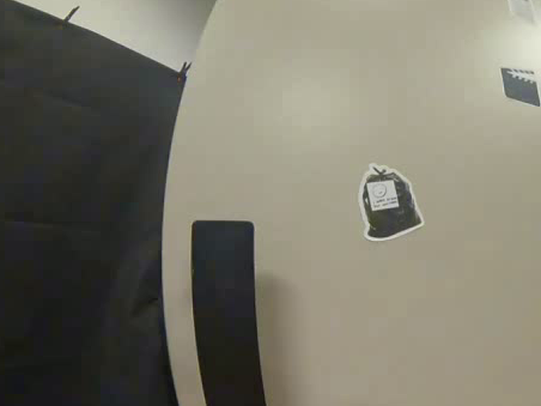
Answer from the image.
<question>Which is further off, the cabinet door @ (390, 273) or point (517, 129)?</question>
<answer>point (517, 129)</answer>
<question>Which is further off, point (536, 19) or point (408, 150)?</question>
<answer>point (536, 19)</answer>
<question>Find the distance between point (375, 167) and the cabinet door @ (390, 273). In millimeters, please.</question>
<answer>approx. 80 mm</answer>
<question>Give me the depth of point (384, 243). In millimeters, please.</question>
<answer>approx. 235 mm</answer>
